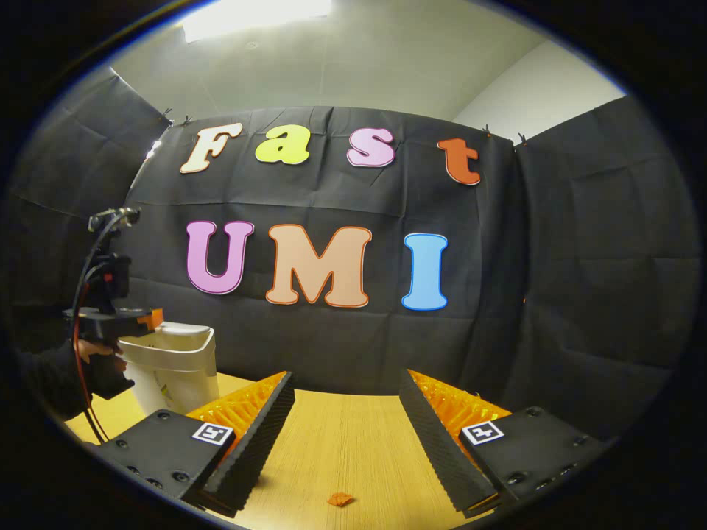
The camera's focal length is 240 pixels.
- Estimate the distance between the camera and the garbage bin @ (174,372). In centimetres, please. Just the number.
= 28.5
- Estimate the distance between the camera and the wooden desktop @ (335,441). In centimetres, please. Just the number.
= 41.8
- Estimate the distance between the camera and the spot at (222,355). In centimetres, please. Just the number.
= 72.8
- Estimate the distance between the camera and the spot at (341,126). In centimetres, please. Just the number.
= 92.7
